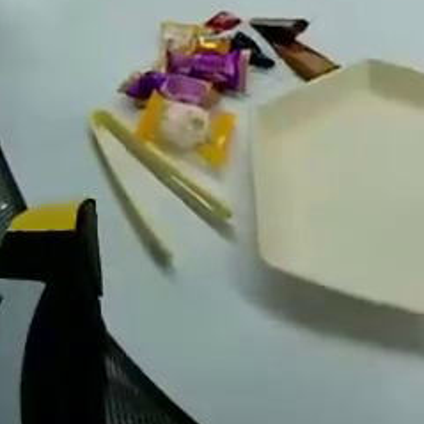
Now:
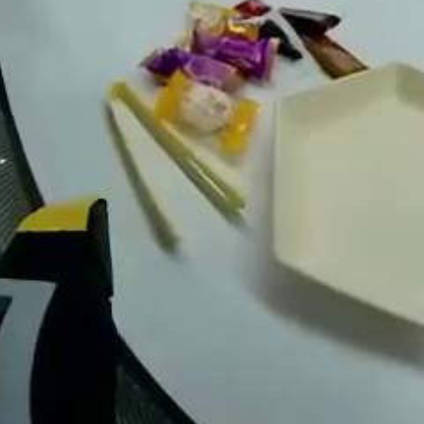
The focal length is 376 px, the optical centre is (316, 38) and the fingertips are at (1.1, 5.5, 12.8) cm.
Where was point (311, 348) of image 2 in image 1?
[308, 346]
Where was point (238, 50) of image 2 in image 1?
[211, 65]
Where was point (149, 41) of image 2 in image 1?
[127, 64]
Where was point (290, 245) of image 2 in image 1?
[275, 248]
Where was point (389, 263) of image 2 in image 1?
[377, 255]
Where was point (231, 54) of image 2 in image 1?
[205, 69]
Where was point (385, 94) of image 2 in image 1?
[358, 91]
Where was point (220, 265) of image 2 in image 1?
[212, 274]
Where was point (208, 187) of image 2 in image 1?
[194, 200]
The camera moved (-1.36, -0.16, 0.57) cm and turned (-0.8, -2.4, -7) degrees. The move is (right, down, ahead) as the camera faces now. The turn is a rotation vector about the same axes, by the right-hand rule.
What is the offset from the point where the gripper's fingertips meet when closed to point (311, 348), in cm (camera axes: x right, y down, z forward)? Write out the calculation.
In image 1: (308, 346)
Lens distortion: too large to triangulate
Depth by eye ≈ 13.8 cm
Right of the camera ≈ -0.3 cm
Down from the camera ≈ 15.3 cm
From the fingertips = (right, down, depth) - fingertips = (-0.3, 15.3, 13.8) - (1.1, 5.5, 12.8) = (-1.4, 9.8, 1.0) cm
Between the fingers? no
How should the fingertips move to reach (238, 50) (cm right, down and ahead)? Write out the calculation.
In image 1: (211, 65)
Lens distortion: too large to triangulate
Depth by eye ≈ 30.8 cm
Right of the camera = (x - centre x) × depth / focal length = (238 - 316) × 30.8 / 376 = -6.4 cm
Down from the camera = (y - centre y) × depth / focal length = (50 - 38) × 30.8 / 376 = 1.0 cm
From the fingertips = (right, down, depth) - fingertips = (-6.4, 1.0, 30.8) - (1.1, 5.5, 12.8) = (-7.5, -4.5, 18.0) cm
Between the fingers? no
